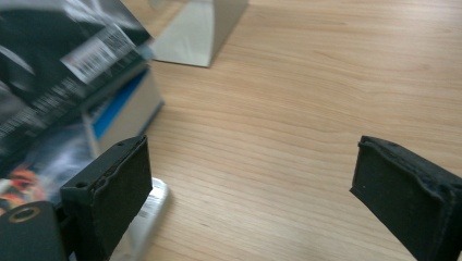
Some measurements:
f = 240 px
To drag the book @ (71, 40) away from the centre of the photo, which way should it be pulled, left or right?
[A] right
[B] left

[B]

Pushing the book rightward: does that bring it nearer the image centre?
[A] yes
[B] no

[A]

